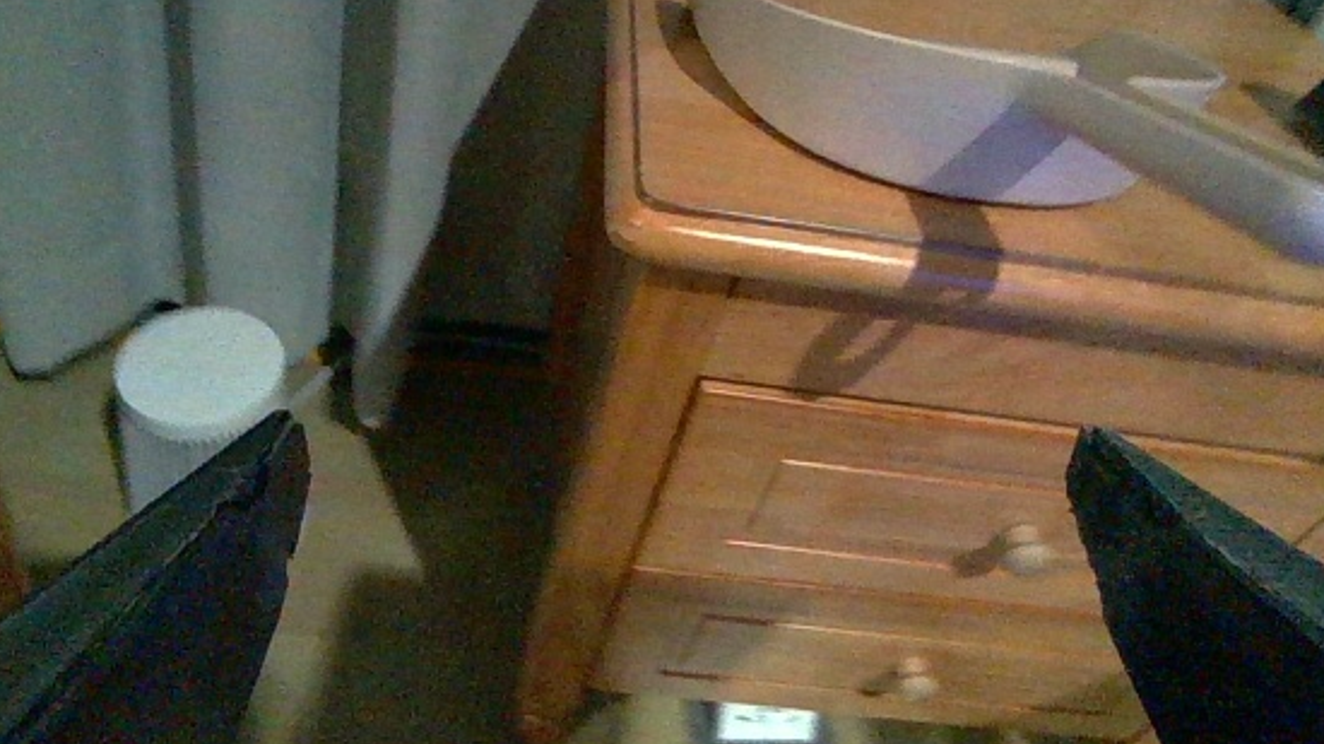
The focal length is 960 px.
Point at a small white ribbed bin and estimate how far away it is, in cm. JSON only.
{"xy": [203, 372], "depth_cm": 70.0}
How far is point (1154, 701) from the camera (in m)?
0.09
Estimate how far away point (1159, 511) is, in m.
0.09
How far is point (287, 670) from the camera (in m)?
0.69
